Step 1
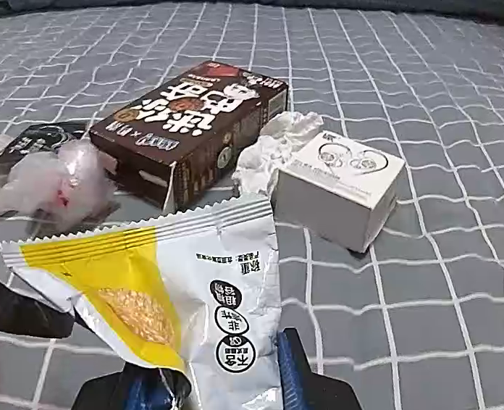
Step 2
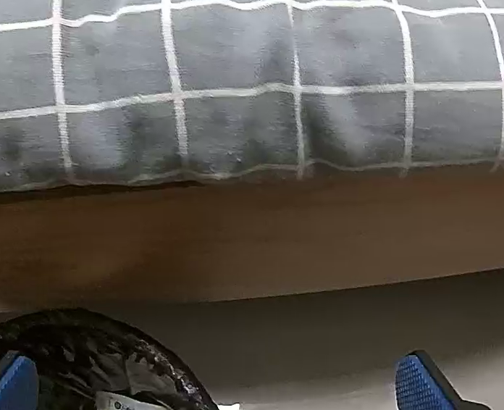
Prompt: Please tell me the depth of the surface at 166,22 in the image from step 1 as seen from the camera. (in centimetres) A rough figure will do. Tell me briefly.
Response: Roughly 71 centimetres from the viewpoint.

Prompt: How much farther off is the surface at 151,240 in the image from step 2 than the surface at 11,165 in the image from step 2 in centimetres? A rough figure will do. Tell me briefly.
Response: Roughly 10 centimetres.

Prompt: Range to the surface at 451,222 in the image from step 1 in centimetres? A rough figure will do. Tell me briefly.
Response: About 32 centimetres from the camera.

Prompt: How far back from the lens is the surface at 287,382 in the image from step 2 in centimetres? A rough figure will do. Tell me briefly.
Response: Estimated at 55 centimetres.

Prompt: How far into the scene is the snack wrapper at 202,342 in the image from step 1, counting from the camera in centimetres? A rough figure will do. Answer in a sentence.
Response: The snack wrapper at 202,342 in the image from step 1 sits about 11 centimetres away.

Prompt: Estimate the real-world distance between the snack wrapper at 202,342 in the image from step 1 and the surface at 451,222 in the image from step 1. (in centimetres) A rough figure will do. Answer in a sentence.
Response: That's roughly 27 centimetres.

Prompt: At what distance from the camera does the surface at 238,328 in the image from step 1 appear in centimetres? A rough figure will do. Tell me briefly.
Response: 11 centimetres, roughly.

